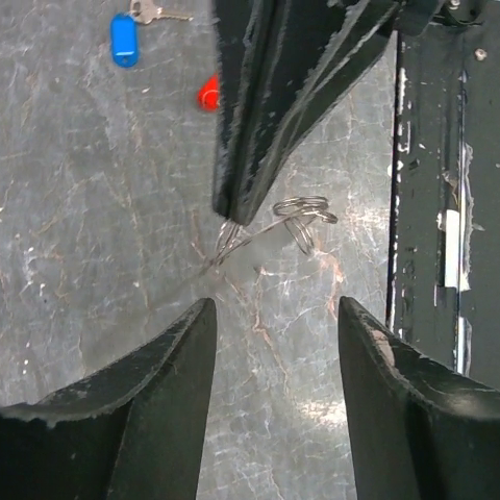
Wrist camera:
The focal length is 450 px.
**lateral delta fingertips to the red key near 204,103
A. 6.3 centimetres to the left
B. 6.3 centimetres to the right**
A

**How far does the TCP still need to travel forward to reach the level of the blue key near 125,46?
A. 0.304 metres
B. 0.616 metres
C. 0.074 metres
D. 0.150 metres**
A

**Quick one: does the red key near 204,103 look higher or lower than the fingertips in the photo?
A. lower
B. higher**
B

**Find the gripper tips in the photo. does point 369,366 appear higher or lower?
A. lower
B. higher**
A

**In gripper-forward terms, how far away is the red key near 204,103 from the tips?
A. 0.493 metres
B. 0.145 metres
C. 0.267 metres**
C

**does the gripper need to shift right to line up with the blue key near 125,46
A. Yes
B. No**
B

